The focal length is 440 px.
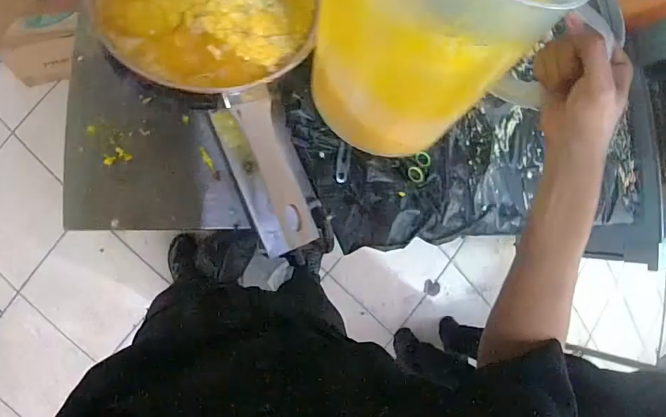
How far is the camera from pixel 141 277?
1322mm

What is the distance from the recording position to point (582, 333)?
1.91m

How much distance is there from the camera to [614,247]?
116.0 centimetres

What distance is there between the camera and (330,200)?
713 millimetres

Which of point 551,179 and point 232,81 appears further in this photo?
point 232,81

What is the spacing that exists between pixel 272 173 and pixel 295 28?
0.19 metres

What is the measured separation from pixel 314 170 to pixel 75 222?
39.6 centimetres

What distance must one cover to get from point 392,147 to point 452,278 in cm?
138.0

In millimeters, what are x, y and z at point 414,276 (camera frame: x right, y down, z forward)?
(330, 268, 1702)

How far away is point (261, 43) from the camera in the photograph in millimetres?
498

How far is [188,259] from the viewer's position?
1.30 m

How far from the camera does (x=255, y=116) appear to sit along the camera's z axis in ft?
1.56

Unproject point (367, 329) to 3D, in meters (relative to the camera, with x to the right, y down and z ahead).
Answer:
(0.141, 0.460, 1.622)

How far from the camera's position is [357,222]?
0.73 metres

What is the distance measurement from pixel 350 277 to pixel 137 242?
0.80 metres

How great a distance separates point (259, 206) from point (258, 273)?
0.60 m

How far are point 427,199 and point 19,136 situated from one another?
130.4 centimetres

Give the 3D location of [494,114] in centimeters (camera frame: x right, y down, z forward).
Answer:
(34.9, -19.9, 86.5)

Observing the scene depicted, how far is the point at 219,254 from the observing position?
1.23m
